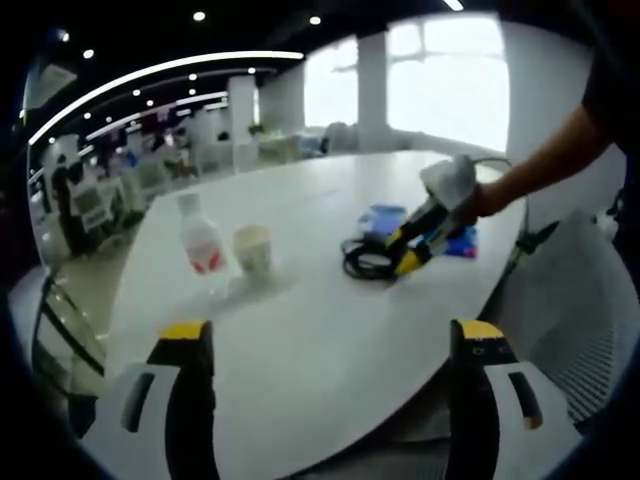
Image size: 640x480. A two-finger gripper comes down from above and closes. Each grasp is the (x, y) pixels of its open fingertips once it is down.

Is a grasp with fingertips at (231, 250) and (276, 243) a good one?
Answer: Yes

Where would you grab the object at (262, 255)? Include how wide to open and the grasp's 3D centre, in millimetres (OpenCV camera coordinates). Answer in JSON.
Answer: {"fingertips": [[230, 256], [278, 245]], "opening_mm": 84, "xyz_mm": [-123, 27, 339]}

